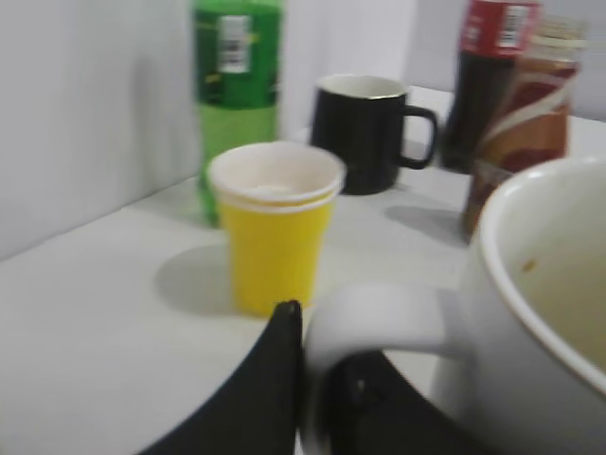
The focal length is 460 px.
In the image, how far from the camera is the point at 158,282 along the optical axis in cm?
29.2

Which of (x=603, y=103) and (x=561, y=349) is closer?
(x=561, y=349)

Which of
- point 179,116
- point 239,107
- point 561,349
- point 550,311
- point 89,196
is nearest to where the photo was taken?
point 561,349

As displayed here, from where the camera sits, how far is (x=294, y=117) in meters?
0.548

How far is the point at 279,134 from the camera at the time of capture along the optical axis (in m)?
0.533

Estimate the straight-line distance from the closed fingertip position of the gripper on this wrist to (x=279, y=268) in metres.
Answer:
0.131

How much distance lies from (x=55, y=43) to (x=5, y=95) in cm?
4.5

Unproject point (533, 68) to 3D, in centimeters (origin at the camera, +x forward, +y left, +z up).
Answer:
(29.0, -14.2, 8.8)

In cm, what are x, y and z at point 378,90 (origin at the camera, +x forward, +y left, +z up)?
(43.3, -7.0, 11.2)

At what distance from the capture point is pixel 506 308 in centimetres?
6.9

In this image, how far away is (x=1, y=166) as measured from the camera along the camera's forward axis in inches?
11.36

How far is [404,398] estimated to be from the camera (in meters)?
0.076

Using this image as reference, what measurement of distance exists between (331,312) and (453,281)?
0.242 m

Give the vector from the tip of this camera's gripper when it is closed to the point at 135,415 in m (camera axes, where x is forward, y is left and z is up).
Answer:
(0.089, 0.077, -0.059)

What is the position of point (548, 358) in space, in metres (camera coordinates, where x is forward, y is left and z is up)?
(0.063, -0.033, -0.020)

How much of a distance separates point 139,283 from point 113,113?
0.132 metres

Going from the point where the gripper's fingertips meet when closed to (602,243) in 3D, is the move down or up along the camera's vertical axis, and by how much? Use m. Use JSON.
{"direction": "up", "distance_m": 0.024}

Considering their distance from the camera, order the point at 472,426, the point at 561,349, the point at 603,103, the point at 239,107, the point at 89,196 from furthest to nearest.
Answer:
the point at 603,103 > the point at 89,196 > the point at 239,107 > the point at 472,426 > the point at 561,349

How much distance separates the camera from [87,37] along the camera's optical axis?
1.012 feet

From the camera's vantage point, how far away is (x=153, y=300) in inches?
10.87

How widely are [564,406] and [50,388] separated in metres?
0.227

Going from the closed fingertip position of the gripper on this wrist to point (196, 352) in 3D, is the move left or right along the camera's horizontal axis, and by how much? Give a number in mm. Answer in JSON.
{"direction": "left", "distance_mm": 58}

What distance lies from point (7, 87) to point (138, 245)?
0.124m

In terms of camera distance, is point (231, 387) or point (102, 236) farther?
point (102, 236)

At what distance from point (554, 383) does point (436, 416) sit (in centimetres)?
1.7

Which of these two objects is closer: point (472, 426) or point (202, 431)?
point (202, 431)

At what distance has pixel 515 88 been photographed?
0.305m
